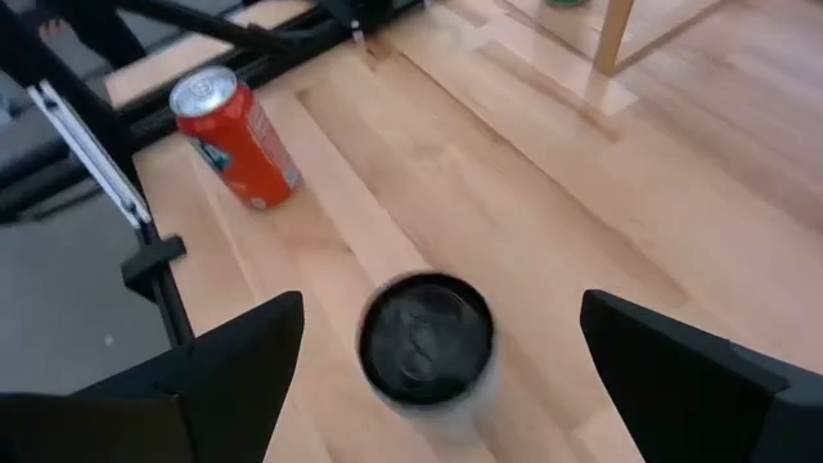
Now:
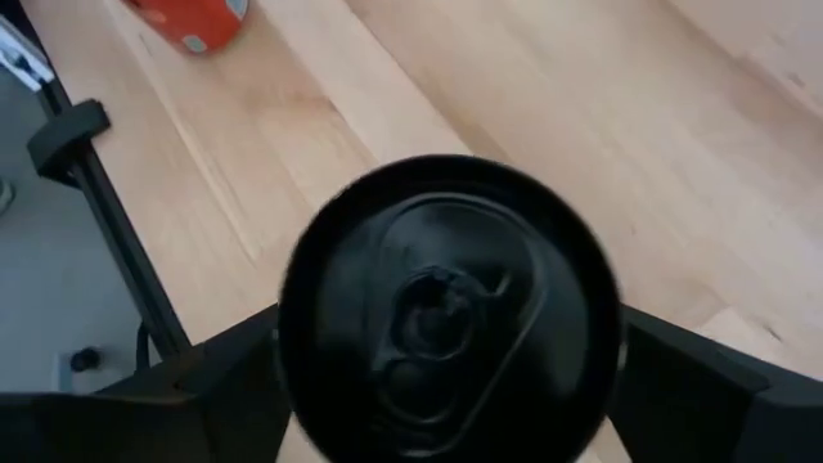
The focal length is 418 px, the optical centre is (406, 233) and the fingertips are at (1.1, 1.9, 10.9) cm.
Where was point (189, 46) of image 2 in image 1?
[254, 204]
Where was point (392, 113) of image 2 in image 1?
[390, 255]
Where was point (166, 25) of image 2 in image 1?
[244, 191]
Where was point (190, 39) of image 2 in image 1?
[257, 200]
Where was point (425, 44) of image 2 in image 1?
[415, 211]
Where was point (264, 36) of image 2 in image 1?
[306, 200]
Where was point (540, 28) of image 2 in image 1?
[490, 204]
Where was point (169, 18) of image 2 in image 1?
[246, 187]
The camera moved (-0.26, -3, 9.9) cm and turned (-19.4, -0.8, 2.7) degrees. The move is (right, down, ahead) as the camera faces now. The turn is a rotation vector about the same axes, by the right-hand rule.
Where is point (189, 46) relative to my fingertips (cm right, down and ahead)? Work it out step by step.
Same point in image 1: (254, 204)
Lens distortion: small
Corrected for the turn = (254, 204) rotated by (19.4, 0.8, -2.7) degrees = (243, 61)
Parallax in x = 243 − 189 = 54 px
Pixels from centre = 243 − 406 = -163 px
Depth = (focal length × move right − pixels from centre × move ahead) / parallax = (418 × (-0.26) − (-163) × 9.9) / 54 = (-108.68 − (-1613.7)) / 54 = 1505.02 / 54 = 27.9 cm
Right of the camera ≈ -14.7 cm
Down from the camera ≈ -12.6 cm
From the fingertips = (right, down, depth) − fingertips = (-14.7, -12.6, 27.9) − (1.1, 1.9, 10.9) = (-15.8, -14.5, 17.0) cm
Is that point where the fingertips would close? no
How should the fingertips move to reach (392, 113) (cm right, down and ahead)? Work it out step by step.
Same point in image 1: (390, 255)
Lens distortion: small
Corrected for the turn = (390, 255) rotated by (19.4, 0.8, -2.7) degrees = (393, 111)
Parallax in y = 111 − 113 = -2 px, too small to triangulate
Depth ≈ 24.7 cm
Right of the camera = (x − centre x) × depth / focal length = (392 − 406) × 24.7 / 418 = -0.8 cm
Down from the camera = (y − centre y) × depth / focal length = (113 − 233) × 24.7 / 418 = -7.1 cm
From the fingertips = (right, down, depth) − fingertips = (-0.8, -7.1, 24.7) − (1.1, 1.9, 10.9) = (-1.9, -9.0, 13.8) cm
Is that point where the fingertips would close? no
